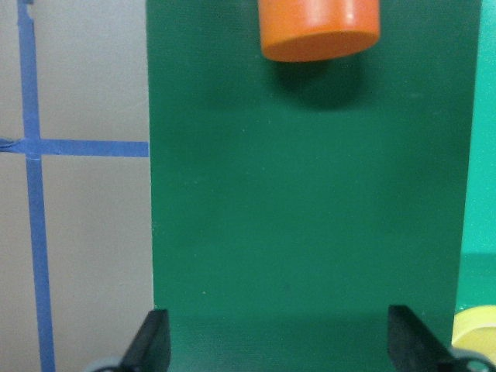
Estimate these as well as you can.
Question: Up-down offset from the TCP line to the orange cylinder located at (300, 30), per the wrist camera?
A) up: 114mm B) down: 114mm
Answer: A

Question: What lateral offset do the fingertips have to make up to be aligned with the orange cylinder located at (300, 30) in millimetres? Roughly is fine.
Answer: Right: 6mm.

